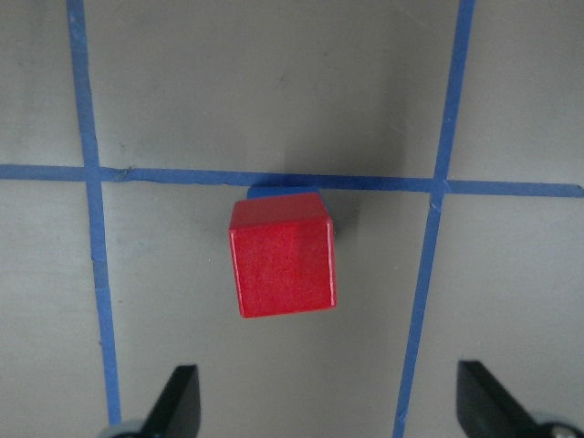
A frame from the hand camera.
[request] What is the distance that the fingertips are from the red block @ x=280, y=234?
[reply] Around 6.9 cm, I'd say.
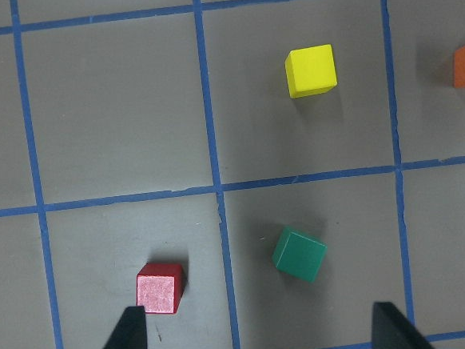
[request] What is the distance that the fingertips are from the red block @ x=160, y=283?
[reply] Around 31.0 cm, I'd say.
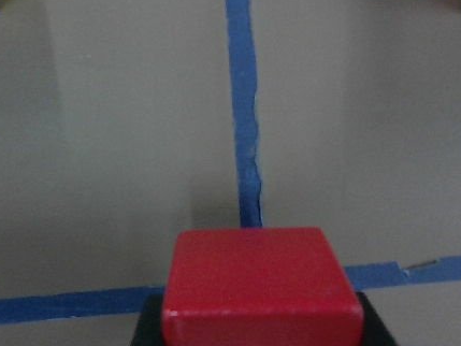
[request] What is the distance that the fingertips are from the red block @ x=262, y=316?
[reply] Around 4.3 cm, I'd say.
